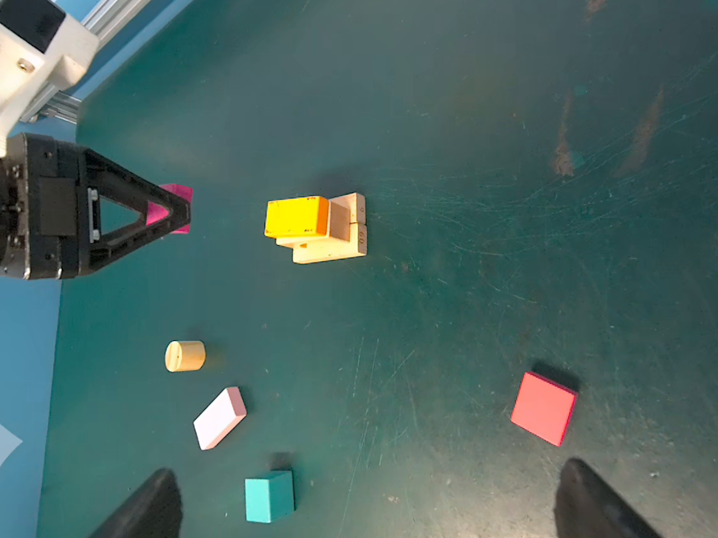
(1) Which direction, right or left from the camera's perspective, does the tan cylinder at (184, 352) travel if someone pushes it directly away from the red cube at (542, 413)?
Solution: Left
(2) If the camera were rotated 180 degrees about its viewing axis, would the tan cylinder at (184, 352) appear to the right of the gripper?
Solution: Yes
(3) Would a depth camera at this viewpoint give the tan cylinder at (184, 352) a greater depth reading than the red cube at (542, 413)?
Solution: Yes
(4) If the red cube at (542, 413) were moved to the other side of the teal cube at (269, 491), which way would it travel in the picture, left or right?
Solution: Left
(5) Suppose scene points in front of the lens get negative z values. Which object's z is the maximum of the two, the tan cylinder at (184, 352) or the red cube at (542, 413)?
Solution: The red cube
